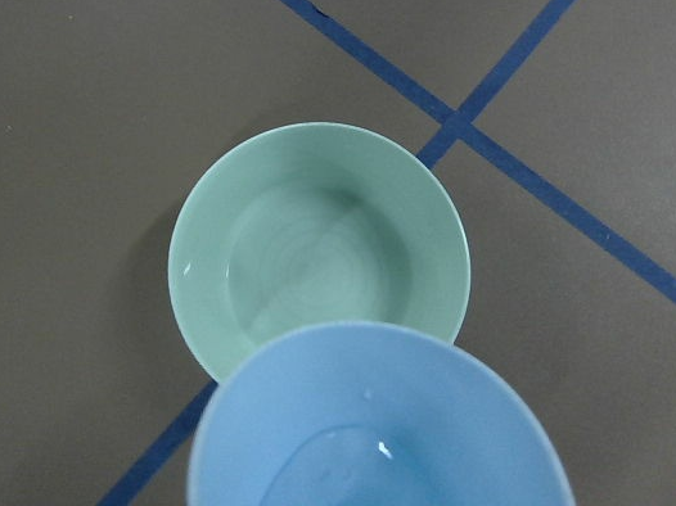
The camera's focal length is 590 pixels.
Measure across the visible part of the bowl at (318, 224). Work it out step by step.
Actual size ~ 11.7 cm
Edges: (168, 267), (460, 218)
Size in pixels = sqrt((460 - 168)**2 + (267 - 218)**2) = 296 px
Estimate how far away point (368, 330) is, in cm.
16.2
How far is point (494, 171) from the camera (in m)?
0.284
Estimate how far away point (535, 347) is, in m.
0.262
